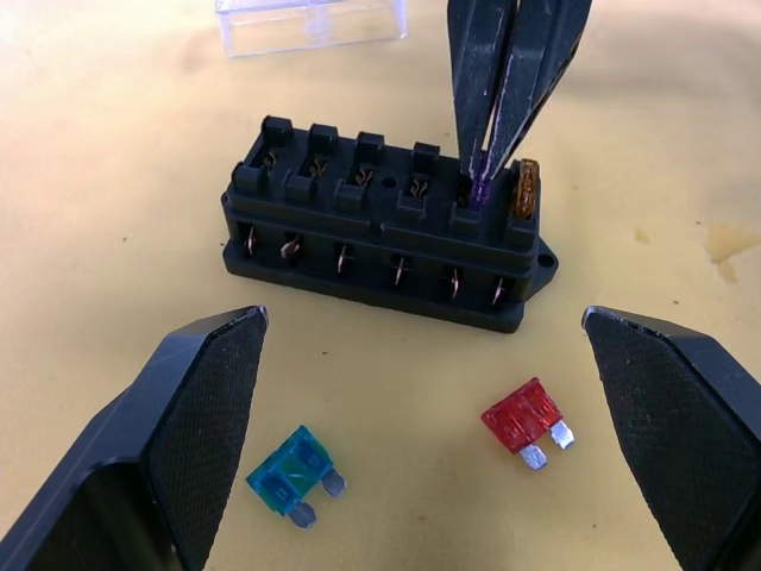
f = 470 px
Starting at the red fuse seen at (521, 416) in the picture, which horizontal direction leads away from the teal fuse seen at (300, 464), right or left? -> Right.
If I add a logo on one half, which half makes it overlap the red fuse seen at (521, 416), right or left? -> Right.
